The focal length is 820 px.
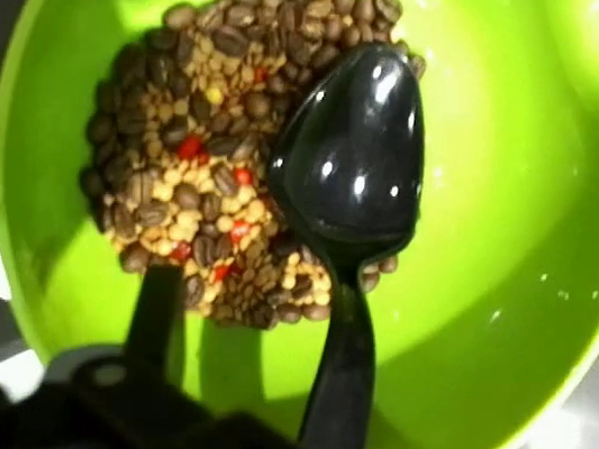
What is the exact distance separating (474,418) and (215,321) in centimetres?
9.0

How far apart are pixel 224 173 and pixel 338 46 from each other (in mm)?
58

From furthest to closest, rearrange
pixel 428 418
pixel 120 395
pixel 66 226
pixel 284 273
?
pixel 284 273 → pixel 428 418 → pixel 66 226 → pixel 120 395

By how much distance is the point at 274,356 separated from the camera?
288mm

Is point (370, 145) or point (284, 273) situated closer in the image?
point (370, 145)

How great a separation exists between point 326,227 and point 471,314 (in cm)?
6.7

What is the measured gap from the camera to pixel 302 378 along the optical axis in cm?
28.7

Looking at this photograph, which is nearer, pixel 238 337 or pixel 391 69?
pixel 391 69

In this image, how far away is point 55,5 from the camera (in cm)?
18.8

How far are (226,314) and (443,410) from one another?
0.254 ft

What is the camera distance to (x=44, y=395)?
0.116 m

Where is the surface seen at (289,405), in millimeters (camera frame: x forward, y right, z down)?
(279, -4, 61)

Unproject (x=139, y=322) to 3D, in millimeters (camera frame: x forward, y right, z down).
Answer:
(133, -26, 16)

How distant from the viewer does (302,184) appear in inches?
10.10

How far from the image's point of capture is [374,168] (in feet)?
0.839

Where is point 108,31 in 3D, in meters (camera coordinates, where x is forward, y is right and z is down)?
(0.244, -0.057, -0.058)

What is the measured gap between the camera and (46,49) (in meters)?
0.199

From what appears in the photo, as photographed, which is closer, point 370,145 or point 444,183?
point 370,145

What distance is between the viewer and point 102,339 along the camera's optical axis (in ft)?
0.802

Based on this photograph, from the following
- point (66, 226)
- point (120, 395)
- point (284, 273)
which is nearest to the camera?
point (120, 395)

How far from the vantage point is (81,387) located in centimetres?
11.0

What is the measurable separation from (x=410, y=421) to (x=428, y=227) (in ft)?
0.240
